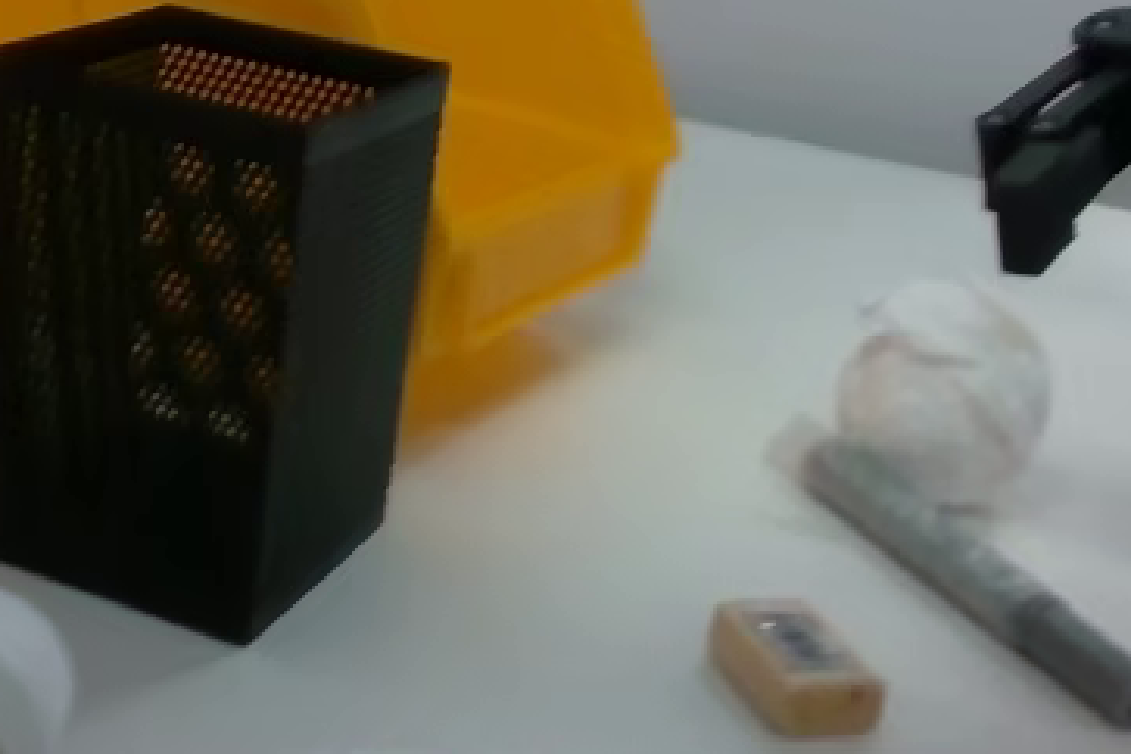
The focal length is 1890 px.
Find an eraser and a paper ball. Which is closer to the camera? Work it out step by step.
Eraser: at (783, 658), depth ≈ 37.8 cm
Paper ball: at (945, 394), depth ≈ 46.0 cm
Compare the depths: 37.8 < 46.0
Answer: eraser
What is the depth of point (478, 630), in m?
0.401
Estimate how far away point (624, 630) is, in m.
0.407
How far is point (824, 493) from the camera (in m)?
0.478
